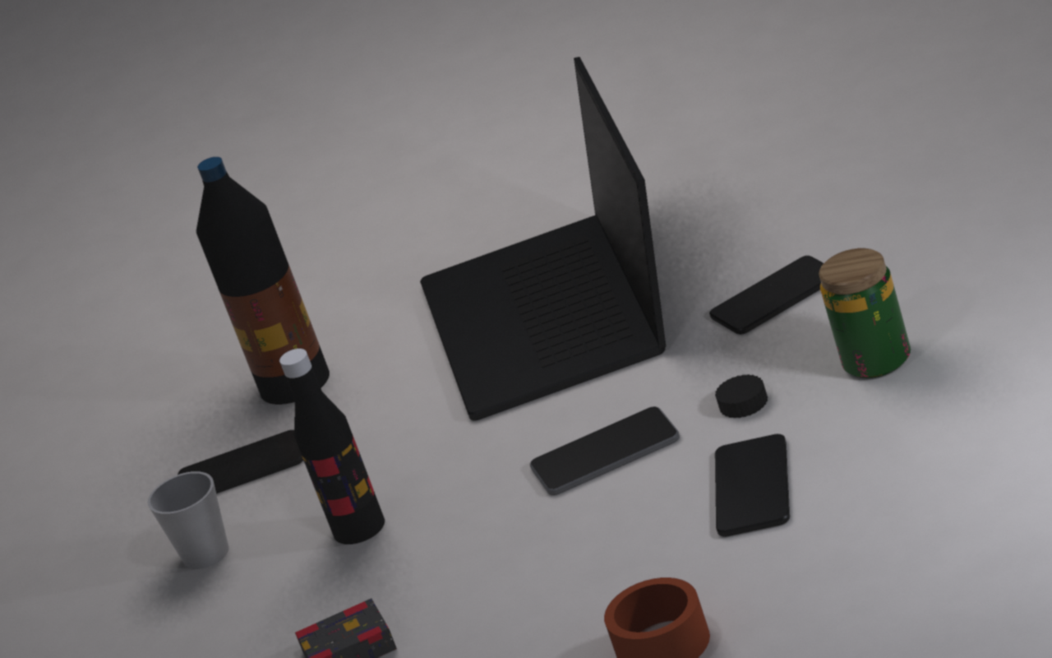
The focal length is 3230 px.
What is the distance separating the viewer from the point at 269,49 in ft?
15.432

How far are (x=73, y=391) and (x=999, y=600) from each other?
53.57 inches

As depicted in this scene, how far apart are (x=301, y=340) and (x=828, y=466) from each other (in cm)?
72.2

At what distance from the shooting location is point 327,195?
4.262 metres

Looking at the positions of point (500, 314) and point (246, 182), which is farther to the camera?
point (246, 182)

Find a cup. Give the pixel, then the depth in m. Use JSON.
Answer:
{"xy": [191, 518], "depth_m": 3.544}

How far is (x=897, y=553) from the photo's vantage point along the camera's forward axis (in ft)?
10.644

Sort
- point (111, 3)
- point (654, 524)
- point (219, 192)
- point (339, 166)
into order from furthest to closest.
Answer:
point (111, 3) → point (339, 166) → point (219, 192) → point (654, 524)

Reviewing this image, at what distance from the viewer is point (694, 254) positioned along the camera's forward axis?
3.858 metres

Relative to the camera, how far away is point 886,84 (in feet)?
13.380

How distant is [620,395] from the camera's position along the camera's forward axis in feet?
11.950

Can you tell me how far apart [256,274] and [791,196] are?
0.661 metres

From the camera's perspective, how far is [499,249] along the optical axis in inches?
156.71

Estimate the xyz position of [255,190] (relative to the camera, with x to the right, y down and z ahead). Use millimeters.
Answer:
(-363, -186, 4335)

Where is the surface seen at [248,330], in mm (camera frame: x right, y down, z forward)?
(-325, 1, 3789)

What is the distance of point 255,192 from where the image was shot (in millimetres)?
4331

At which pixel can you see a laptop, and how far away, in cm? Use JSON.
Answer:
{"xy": [557, 289], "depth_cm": 385.5}

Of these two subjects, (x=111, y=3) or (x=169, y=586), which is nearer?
(x=169, y=586)

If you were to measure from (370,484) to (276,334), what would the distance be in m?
0.327
